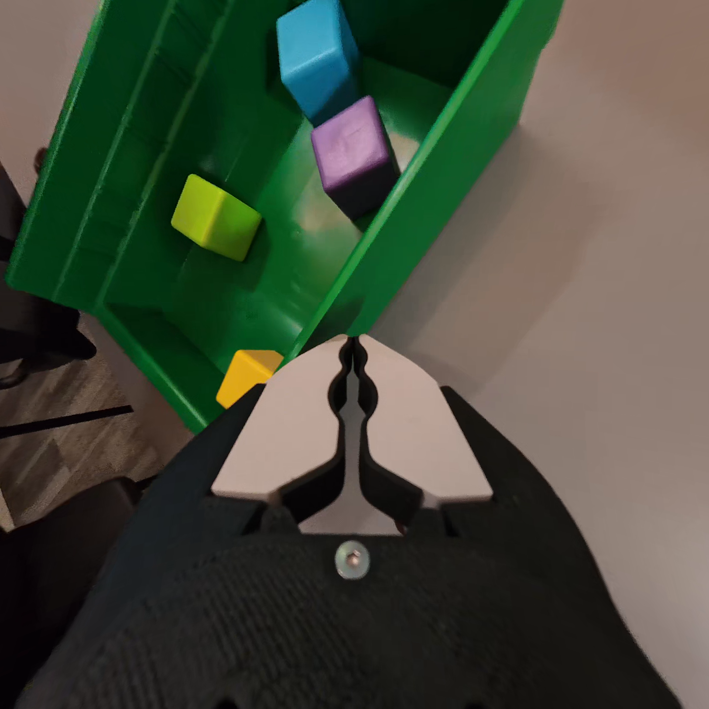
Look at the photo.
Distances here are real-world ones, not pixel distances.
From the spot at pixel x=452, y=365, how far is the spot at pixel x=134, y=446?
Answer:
About 168.6 centimeters, straight-line.
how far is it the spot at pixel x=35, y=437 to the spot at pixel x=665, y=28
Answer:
263.4 centimeters or so.
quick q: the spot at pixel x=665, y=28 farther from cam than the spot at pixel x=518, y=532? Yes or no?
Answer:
Yes
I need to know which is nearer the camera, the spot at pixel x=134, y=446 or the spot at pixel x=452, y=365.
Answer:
The spot at pixel x=452, y=365 is closer to the camera.
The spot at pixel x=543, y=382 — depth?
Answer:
17.4 centimeters from the camera.
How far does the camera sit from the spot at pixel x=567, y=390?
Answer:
Its depth is about 16.9 centimeters.
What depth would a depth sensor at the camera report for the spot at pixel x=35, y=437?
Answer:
It's roughly 172.6 centimeters from the lens.
